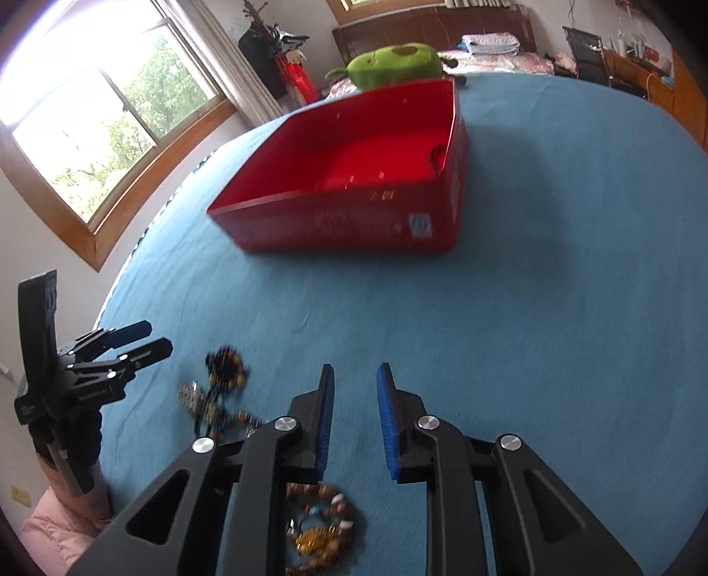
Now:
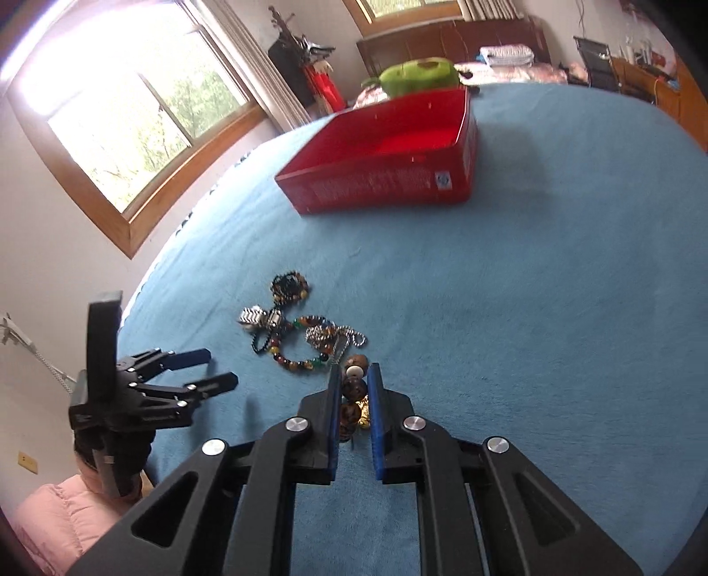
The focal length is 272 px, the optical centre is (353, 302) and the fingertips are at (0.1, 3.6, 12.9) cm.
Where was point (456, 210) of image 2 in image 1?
[436, 265]
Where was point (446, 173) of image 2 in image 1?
[425, 215]
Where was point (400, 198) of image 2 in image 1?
[360, 243]
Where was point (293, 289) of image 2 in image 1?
[229, 372]
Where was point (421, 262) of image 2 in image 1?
[383, 355]
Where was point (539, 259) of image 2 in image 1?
[546, 362]
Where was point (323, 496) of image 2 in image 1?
out of view
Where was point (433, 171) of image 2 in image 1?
[407, 211]
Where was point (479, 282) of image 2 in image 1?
[461, 396]
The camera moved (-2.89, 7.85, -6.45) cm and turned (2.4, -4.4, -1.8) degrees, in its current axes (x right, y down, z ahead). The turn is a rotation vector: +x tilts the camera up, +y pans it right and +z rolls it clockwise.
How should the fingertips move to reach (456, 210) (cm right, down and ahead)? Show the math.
Match in image 1: (436, 265)
Lens distortion: too large to triangulate
Estimated depth ~ 25.3 cm
Right of the camera ~ 10.5 cm
Down from the camera ~ -9.4 cm
Offset = (right, down, depth) - fingertips = (10.5, -9.4, 25.3) - (0.1, 3.6, 12.9) = (10.4, -13.0, 12.4) cm
Is that point where the fingertips would close? no
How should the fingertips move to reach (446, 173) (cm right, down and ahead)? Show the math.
Match in image 1: (425, 215)
Lens distortion: too large to triangulate
Estimated depth ~ 23.2 cm
Right of the camera ~ 9.0 cm
Down from the camera ~ -12.5 cm
Offset = (right, down, depth) - fingertips = (9.0, -12.5, 23.2) - (0.1, 3.6, 12.9) = (8.9, -16.1, 10.3) cm
Is that point where the fingertips would close? no
